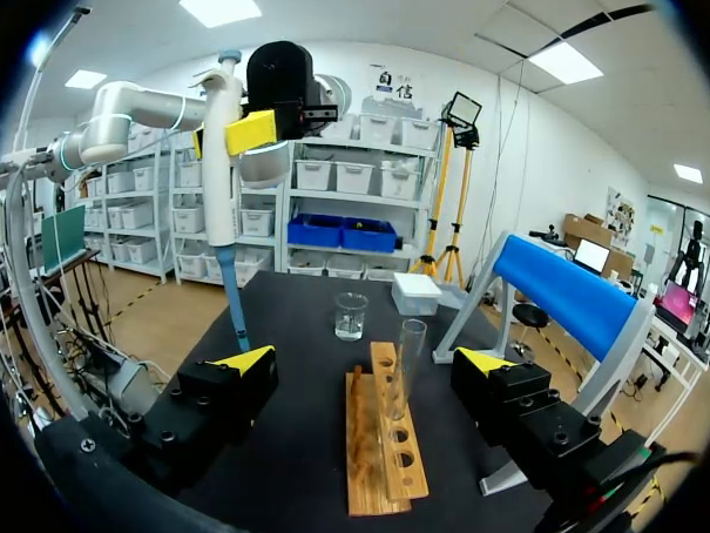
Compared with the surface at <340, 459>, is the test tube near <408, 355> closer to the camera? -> Yes.
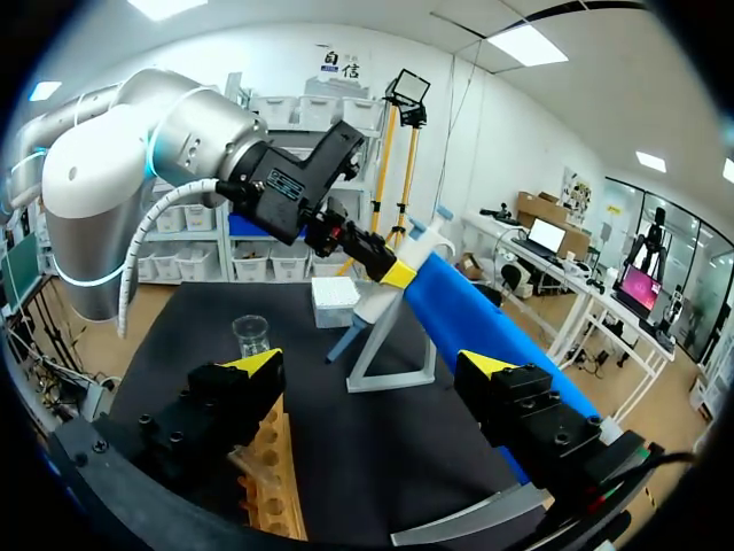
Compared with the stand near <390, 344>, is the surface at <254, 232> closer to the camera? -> No.
